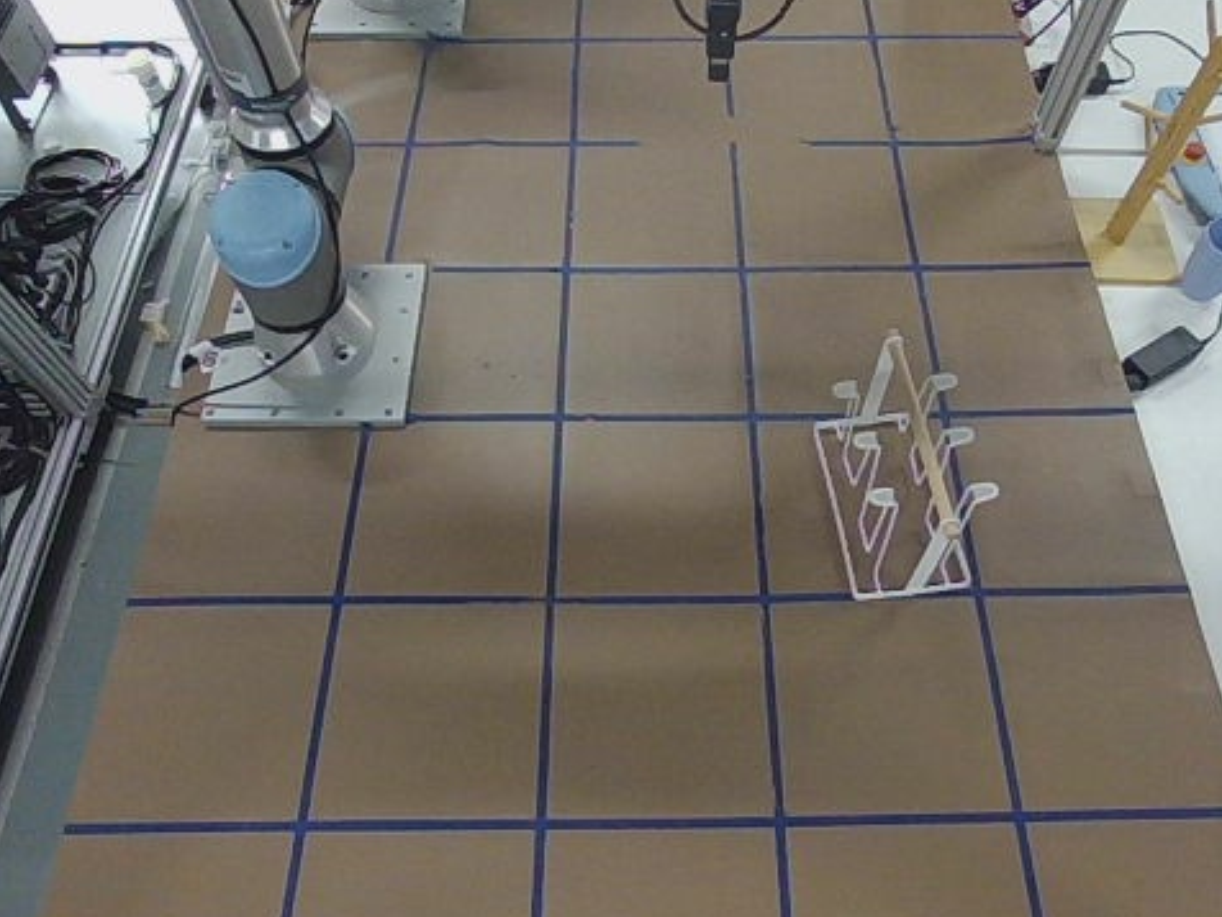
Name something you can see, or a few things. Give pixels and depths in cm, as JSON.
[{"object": "grey electronics box", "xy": [3, 47], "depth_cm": 220.0}, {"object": "white wire rack", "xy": [902, 507], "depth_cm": 111.7}, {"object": "wooden mug tree stand", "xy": [1120, 240], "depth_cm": 139.7}]
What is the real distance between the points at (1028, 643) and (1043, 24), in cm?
117.9
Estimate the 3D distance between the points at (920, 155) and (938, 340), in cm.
34.1
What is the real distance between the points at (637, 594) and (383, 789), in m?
0.332
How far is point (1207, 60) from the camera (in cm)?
115.0
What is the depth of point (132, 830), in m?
0.943
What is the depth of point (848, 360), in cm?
121.9
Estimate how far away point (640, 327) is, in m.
1.253
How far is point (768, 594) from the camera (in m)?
1.060
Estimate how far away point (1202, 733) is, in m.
0.980
